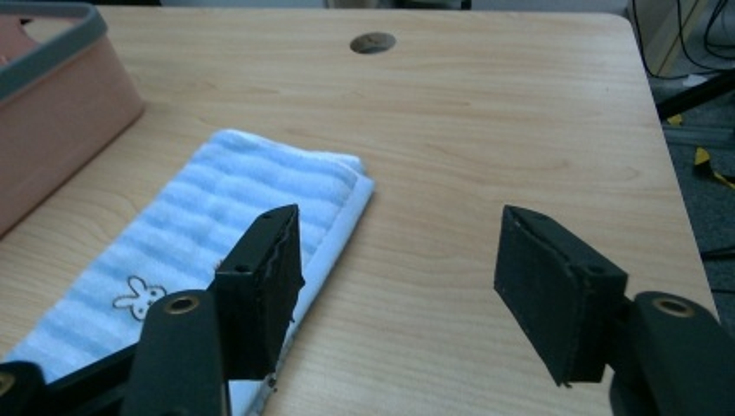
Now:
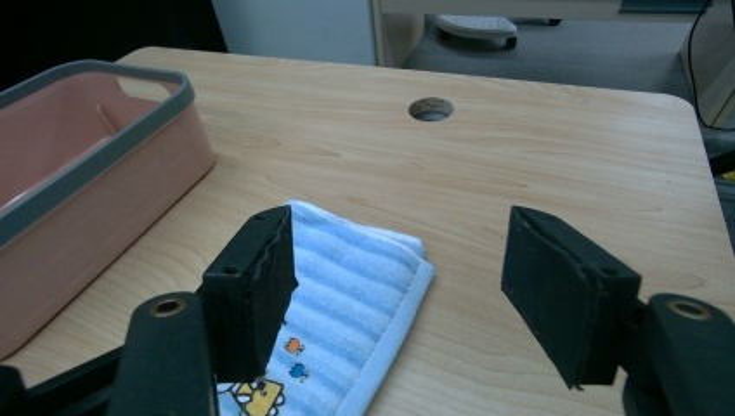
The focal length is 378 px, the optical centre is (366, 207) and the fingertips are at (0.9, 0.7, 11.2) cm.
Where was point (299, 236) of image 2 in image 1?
[230, 165]
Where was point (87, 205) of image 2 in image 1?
out of view
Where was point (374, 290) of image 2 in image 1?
[310, 207]
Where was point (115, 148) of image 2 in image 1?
[9, 78]
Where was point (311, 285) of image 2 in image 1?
[243, 209]
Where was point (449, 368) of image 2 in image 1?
[391, 275]
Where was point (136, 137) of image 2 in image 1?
[35, 68]
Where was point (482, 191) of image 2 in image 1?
[425, 112]
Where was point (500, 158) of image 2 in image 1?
[443, 81]
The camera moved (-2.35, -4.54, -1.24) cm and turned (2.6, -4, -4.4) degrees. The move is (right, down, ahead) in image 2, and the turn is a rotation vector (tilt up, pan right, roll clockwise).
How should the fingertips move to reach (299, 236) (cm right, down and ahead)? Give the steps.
Match in image 1: (230, 165)
Lens distortion: small
With the camera's turn undone = (230, 165) rotated by (-2.6, 4, 4.4) degrees = (262, 174)
Shift in y = 174 - 236 = -62 px
Pixels from centre = 174 - 207 = -33 px
Depth = (focal length * move down - pixels from centre * move ahead) / shift = (378 * (-4.54) - (-33) * (-1.24)) / (-62) = (-1716.12 - 40.92) / (-62) = -1757.04 / (-62) = 28.3 cm
Right of the camera = (x - centre x) * depth / focal length = (299 - 366) * 28.3 / 378 = -5.0 cm
Down from the camera = (y - centre y) * depth / focal length = (236 - 207) * 28.3 / 378 = 2.2 cm
From the fingertips = (right, down, depth) - fingertips = (-5.0, 2.2, 28.3) - (0.9, 0.7, 11.2) = (-5.9, 1.5, 17.1) cm
If I closed now, would that point be between the fingertips? no
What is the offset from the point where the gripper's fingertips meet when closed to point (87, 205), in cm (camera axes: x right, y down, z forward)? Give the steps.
Match in image 1: out of view, so can't triangulate
Estimated depth: about 27.2 cm
Right of the camera: about -20.3 cm
Down from the camera: about -0.2 cm
From the fingertips = (right, down, depth) - fingertips = (-20.3, -0.2, 27.2) - (0.9, 0.7, 11.2) = (-21.2, -0.9, 16.0) cm
If I closed now, would that point be between the fingertips? no
